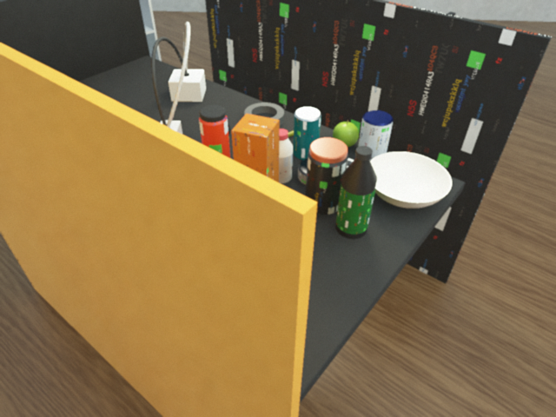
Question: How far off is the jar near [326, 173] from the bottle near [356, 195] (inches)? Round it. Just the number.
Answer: 3

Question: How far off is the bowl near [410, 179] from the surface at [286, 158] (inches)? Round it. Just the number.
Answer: 12

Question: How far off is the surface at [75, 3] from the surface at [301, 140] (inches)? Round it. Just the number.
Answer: 34

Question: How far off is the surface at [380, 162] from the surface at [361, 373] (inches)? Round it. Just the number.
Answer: 30

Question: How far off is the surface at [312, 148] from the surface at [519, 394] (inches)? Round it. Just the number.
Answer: 45

